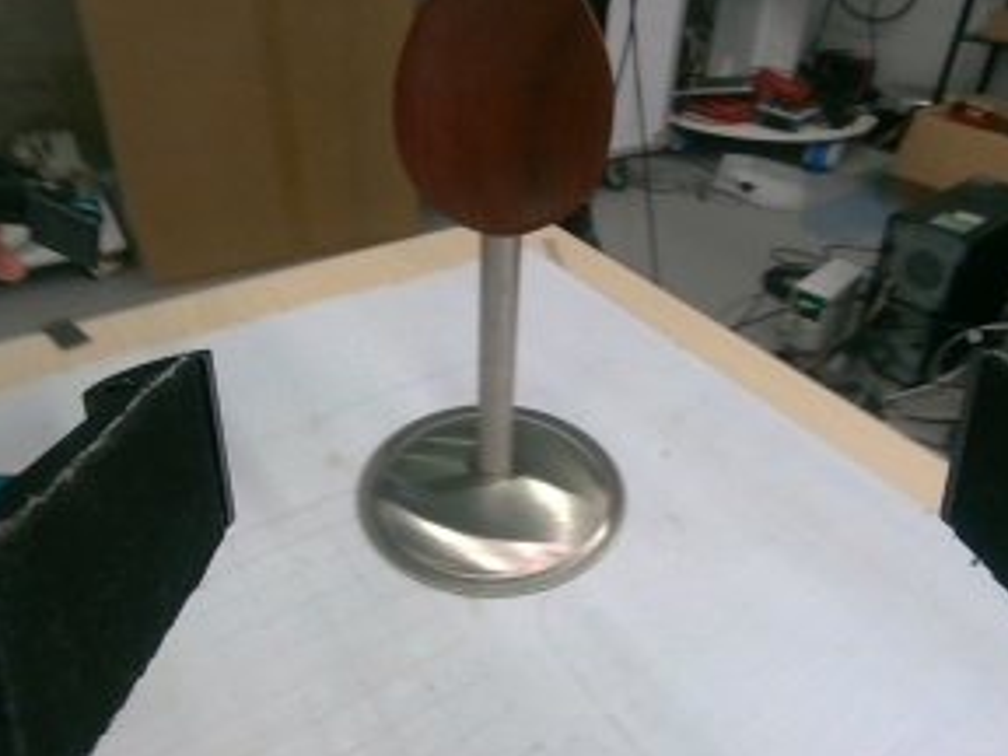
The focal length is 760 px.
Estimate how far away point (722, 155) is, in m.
2.847
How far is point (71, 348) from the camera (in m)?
0.567
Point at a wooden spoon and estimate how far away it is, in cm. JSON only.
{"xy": [505, 75], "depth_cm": 24.5}
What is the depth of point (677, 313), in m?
0.634
